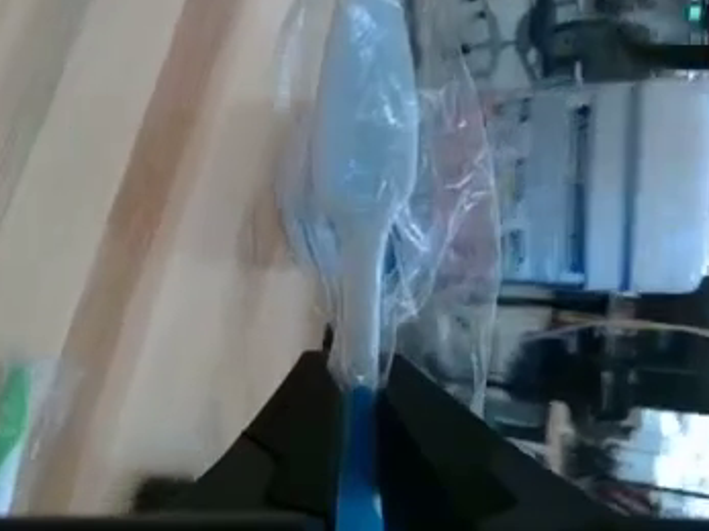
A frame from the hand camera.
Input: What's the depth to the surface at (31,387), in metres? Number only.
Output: 0.213
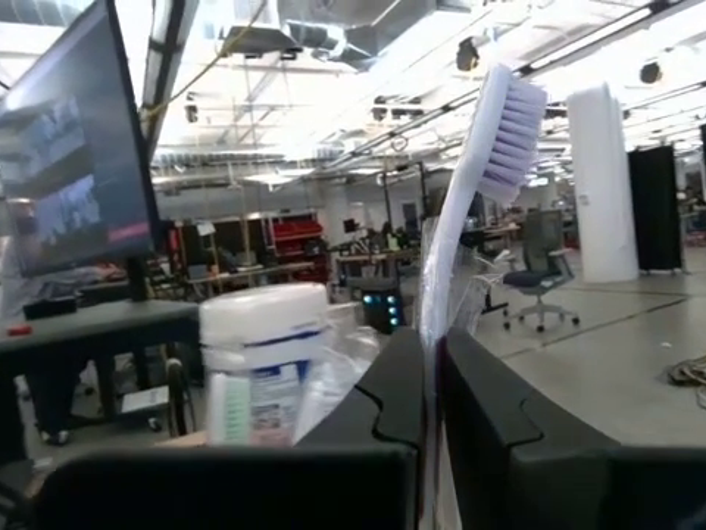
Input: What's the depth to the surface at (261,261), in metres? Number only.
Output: 5.484
